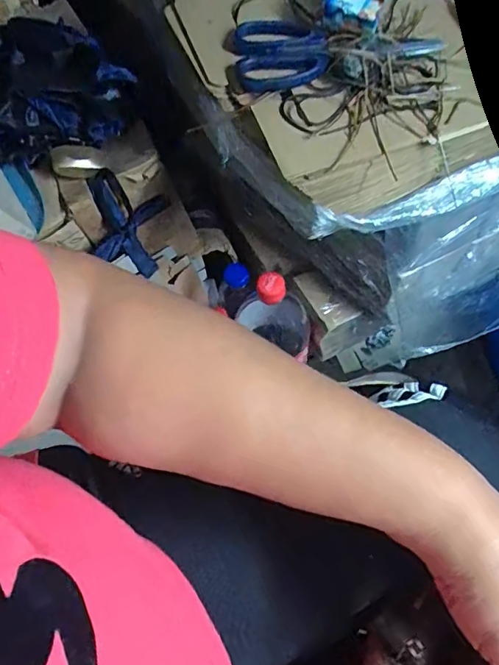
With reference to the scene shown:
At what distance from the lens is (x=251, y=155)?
1.352 ft

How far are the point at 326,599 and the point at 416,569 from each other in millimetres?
58

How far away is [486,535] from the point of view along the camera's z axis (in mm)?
206

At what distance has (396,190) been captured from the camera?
41.5cm

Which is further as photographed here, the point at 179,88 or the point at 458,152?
the point at 179,88

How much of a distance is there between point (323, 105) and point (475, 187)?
14.4cm

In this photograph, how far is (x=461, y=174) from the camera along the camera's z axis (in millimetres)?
419

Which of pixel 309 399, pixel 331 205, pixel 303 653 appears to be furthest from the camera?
pixel 331 205

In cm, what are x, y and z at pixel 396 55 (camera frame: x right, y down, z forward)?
(12.4, -23.4, 42.2)

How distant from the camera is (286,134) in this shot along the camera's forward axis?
1.309ft

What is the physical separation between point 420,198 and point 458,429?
38.7 cm

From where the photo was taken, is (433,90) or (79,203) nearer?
(433,90)

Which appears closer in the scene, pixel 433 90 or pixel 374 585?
pixel 374 585

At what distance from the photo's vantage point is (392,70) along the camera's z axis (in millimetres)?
412

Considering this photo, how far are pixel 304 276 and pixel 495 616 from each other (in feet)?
1.54

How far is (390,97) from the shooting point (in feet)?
1.33

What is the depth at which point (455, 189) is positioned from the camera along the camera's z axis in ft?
1.37

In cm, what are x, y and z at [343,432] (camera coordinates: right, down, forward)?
(4.0, 4.3, 21.5)

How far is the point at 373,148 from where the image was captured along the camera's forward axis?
385 mm

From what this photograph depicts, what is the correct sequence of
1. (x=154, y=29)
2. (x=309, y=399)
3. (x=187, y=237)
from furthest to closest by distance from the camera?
1. (x=187, y=237)
2. (x=154, y=29)
3. (x=309, y=399)

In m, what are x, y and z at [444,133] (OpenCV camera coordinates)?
(0.152, -0.156, 0.390)

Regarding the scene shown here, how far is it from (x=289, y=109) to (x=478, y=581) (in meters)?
0.35

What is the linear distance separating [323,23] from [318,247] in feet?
0.80
